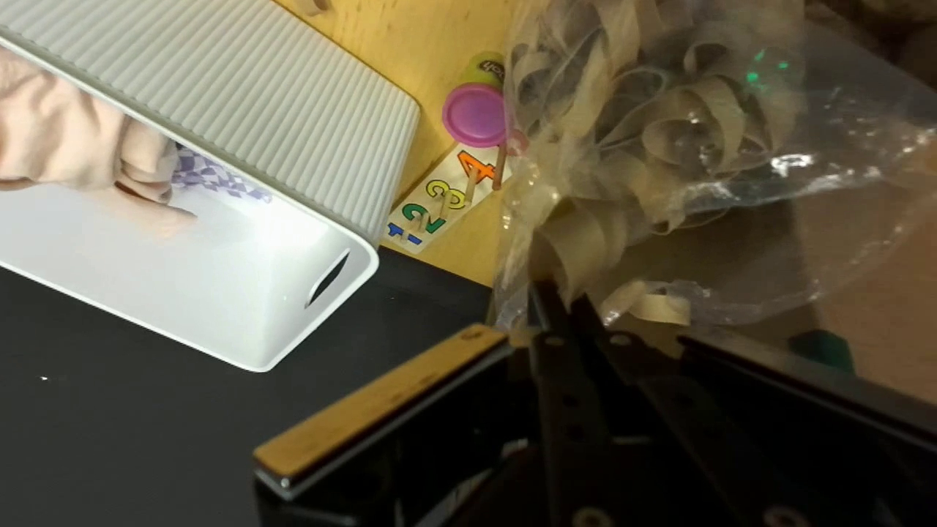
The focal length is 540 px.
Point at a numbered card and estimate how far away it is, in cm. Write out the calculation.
Pixel: (434, 207)
Endpoints: (424, 177), (463, 215)
Apparent size = √((463 - 424)² + (215 - 177)²) = 54 px
True size ≈ 5.3 cm
Depth = focal length × true size / apparent size = 540 × 5.3 / 54 = 53.0 cm
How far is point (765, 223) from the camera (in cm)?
24.0
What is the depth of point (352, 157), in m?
0.359
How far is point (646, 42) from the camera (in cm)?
22.0
